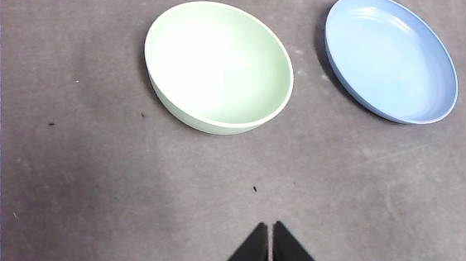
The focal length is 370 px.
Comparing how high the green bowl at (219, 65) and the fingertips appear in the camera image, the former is higher.
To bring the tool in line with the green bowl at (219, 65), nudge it left.
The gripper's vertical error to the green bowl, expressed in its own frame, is 0.010 m up.
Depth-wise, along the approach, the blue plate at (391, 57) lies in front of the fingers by 0.417 m.
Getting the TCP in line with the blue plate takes 0.162 m right and 0.001 m up.
